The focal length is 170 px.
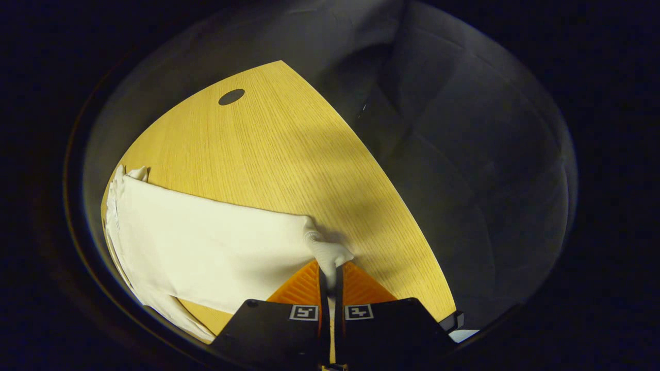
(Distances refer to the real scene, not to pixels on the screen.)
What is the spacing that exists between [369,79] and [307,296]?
0.674 m

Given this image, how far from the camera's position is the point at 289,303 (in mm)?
64

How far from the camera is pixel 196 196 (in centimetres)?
15.7

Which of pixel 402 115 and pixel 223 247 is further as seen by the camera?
pixel 402 115

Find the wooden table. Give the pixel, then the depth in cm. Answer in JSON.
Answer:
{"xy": [268, 149], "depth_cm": 18.0}

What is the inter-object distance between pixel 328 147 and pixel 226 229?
15.3 centimetres

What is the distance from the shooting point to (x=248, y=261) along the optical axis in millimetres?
134

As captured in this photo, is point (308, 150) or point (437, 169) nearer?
point (308, 150)

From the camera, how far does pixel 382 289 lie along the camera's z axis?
0.084 metres

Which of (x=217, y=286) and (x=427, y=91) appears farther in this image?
(x=427, y=91)

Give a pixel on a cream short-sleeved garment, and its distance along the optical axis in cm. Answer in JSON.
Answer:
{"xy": [206, 247], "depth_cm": 13.5}

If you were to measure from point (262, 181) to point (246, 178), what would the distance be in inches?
0.81

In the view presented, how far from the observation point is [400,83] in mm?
376

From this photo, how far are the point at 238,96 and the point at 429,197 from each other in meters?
0.575

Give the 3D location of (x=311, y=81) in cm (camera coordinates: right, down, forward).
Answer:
(-6.2, -40.0, 42.8)

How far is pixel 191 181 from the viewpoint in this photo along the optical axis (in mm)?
163

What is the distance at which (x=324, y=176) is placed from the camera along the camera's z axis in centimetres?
17.0

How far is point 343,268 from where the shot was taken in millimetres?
117

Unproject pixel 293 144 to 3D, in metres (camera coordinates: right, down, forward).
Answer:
(-0.044, -0.060, 0.184)
